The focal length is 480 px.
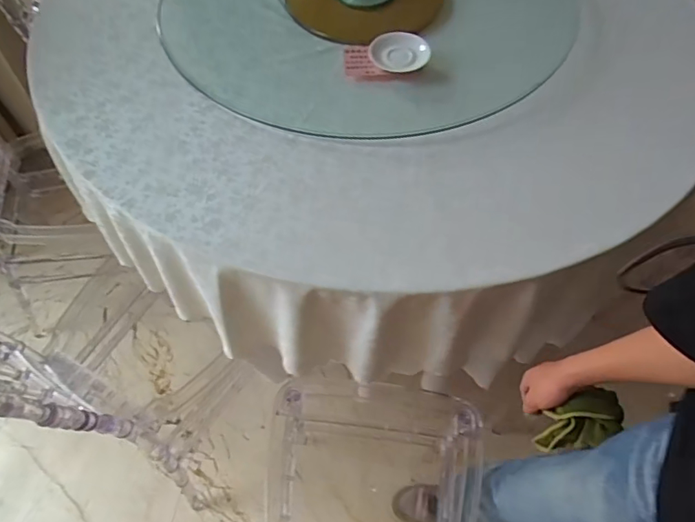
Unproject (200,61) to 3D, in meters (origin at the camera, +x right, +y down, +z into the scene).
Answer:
(-0.326, -0.441, 1.076)

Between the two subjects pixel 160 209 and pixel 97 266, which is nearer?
pixel 160 209

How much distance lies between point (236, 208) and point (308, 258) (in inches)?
6.88

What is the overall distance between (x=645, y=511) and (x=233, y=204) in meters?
0.746

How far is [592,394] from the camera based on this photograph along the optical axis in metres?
0.659

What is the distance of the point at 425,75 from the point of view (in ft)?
3.464

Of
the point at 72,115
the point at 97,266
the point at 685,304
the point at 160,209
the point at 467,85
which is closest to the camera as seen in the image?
the point at 685,304

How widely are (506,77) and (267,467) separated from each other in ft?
4.173

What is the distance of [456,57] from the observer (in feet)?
4.213

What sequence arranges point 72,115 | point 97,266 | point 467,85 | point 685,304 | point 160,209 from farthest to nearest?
point 97,266, point 467,85, point 72,115, point 160,209, point 685,304

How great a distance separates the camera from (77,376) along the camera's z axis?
1013mm

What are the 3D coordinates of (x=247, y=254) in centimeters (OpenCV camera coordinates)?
(-16.8, -1.1, 80.8)

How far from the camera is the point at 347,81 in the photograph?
3.416ft

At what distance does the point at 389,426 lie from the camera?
1145 mm

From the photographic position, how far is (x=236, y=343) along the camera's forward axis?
1.006m

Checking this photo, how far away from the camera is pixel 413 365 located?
3.974 ft

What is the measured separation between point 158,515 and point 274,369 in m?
0.579

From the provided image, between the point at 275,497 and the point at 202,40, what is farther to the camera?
the point at 275,497

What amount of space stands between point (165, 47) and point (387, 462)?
123.2 centimetres

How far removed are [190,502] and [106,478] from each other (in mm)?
249

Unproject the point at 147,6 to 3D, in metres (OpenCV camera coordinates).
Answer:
(-0.485, -0.616, 1.181)

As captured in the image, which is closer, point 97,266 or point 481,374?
point 481,374

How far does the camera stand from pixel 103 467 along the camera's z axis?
1.351 m
